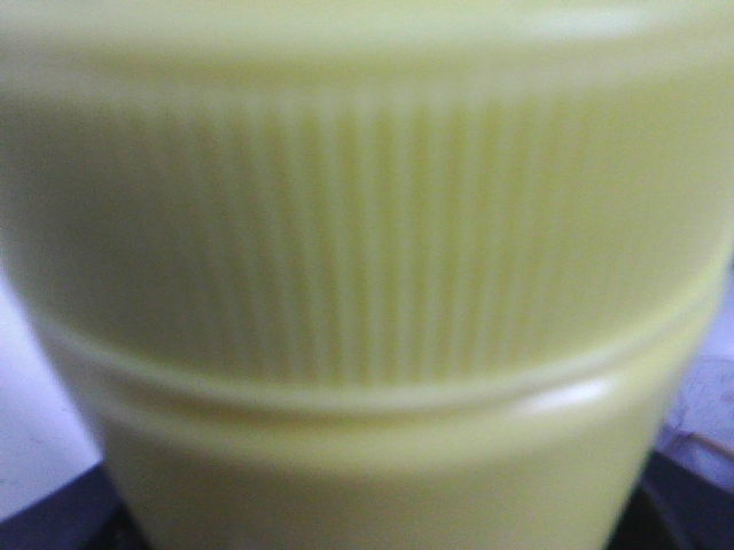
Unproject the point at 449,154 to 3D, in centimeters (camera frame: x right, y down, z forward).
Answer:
(1.5, -1.9, 10.1)

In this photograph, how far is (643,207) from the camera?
0.114 metres

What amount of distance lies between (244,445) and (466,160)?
0.063 m

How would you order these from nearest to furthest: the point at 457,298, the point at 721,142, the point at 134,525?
the point at 134,525, the point at 457,298, the point at 721,142

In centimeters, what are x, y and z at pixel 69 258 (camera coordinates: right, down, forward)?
(-5.2, -0.1, 10.1)

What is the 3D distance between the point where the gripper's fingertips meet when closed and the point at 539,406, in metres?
0.035

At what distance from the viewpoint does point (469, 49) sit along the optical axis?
0.339 feet

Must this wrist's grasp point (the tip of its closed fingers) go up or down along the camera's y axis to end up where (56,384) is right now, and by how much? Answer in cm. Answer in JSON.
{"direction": "down", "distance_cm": 2.4}

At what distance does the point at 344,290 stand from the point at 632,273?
8.3 centimetres

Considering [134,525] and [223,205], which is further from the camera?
[223,205]

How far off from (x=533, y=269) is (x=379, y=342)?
0.109ft

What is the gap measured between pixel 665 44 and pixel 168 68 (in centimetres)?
10.1

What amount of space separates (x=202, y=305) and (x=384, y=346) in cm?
3.4

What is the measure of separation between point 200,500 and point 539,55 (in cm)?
9.4

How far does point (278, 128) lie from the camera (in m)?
0.093

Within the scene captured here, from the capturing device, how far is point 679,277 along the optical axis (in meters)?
0.179

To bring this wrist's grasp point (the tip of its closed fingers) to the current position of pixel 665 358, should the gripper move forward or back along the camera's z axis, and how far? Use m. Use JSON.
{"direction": "forward", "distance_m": 0.091}

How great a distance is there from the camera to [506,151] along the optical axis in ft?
0.333

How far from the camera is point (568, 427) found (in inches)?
4.63

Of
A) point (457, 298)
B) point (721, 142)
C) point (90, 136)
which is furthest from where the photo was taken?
point (721, 142)

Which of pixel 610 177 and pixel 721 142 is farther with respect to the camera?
pixel 721 142

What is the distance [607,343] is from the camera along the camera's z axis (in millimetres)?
153

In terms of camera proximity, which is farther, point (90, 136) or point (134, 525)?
point (90, 136)

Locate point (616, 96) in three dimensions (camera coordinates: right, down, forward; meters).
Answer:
(0.046, -0.030, 0.105)

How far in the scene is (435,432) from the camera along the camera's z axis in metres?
0.105

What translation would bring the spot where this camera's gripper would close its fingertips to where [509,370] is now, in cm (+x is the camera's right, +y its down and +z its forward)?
(2.8, -0.9, 0.2)

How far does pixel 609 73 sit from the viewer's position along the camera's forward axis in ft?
0.356
